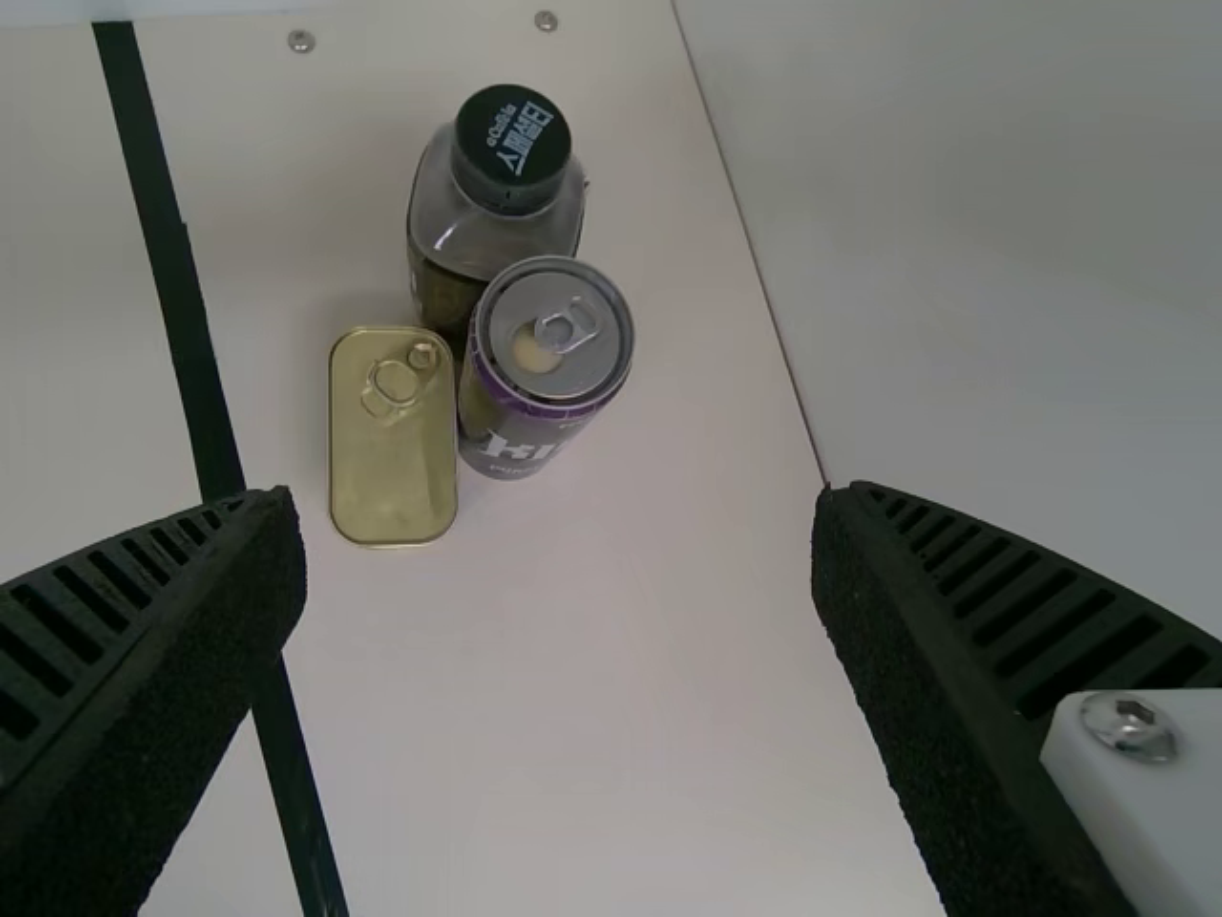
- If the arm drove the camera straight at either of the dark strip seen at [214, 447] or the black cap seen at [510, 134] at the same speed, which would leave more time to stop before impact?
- the dark strip
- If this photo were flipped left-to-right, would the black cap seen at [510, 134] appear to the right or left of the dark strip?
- left
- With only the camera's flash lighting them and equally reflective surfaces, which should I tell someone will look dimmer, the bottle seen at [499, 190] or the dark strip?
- the dark strip
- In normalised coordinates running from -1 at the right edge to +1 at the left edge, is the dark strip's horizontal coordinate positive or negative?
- positive
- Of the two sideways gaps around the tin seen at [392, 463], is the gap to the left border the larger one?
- no
